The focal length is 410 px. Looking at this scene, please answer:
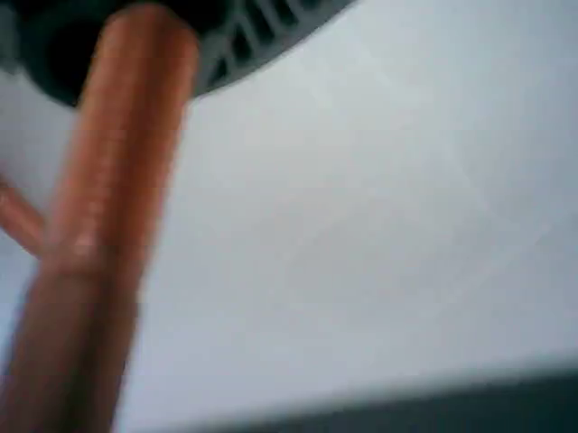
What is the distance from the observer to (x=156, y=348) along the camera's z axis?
0.753 ft

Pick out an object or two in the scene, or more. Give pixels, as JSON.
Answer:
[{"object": "copper shank", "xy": [108, 225]}]
